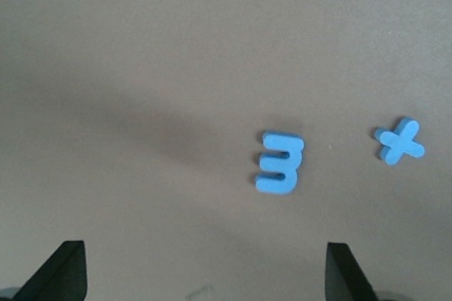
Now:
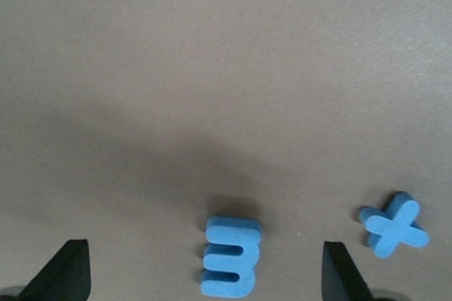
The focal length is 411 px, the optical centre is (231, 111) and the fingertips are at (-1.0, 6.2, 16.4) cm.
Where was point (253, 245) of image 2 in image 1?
[298, 151]
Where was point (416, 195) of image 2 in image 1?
[416, 119]
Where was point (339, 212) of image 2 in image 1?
[359, 131]
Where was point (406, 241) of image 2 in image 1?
[408, 152]
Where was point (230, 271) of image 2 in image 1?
[279, 171]
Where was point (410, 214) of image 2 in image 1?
[412, 131]
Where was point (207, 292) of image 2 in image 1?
[261, 188]
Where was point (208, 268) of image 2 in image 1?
[263, 169]
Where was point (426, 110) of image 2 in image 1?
[424, 56]
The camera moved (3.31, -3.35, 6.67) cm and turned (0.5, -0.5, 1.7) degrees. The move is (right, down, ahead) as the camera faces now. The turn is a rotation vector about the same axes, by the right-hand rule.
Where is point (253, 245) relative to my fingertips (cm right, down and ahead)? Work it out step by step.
Same point in image 1: (298, 151)
Lens distortion: small
With the camera's turn undone = (298, 151) rotated by (-0.5, 0.5, -1.7) degrees = (303, 153)
Shift in y = 153 - 245 = -92 px
Pixels from centre = 153 - 111 = 42 px
Depth = (focal length * move down - pixels from centre * move ahead) / shift = (411 * (-3.35) - 42 * 6.67) / (-92) = (-1376.85 - 280.14) / (-92) = -1656.99 / (-92) = 18.0 cm
Right of the camera = (x - centre x) * depth / focal length = (253 - 231) * 18.0 / 411 = 1.0 cm
Down from the camera = (y - centre y) * depth / focal length = (245 - 111) * 18.0 / 411 = 5.9 cm
From the fingertips = (right, down, depth) - fingertips = (1.0, 5.9, 18.0) - (-1.0, 6.2, 16.4) = (2.0, -0.3, 1.6) cm
Would the fingertips close on that exact spot? no
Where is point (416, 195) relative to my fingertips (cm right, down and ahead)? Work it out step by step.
Same point in image 1: (416, 119)
Lens distortion: small
With the camera's turn undone = (416, 119) rotated by (-0.5, 0.5, -1.7) degrees = (421, 117)
Shift in y = 117 - 195 = -78 px
Pixels from centre = 117 - 111 = 6 px
Depth = (focal length * move down - pixels from centre * move ahead) / shift = (411 * (-3.35) - 6 * 6.67) / (-78) = (-1376.85 - 40.02) / (-78) = -1416.87 / (-78) = 18.2 cm
Right of the camera = (x - centre x) * depth / focal length = (416 - 231) * 18.2 / 411 = 8.2 cm
Down from the camera = (y - centre y) * depth / focal length = (195 - 111) * 18.2 / 411 = 3.7 cm
From the fingertips = (right, down, depth) - fingertips = (8.2, 3.7, 18.2) - (-1.0, 6.2, 16.4) = (9.2, -2.5, 1.8) cm
Would the fingertips close on that exact spot? no
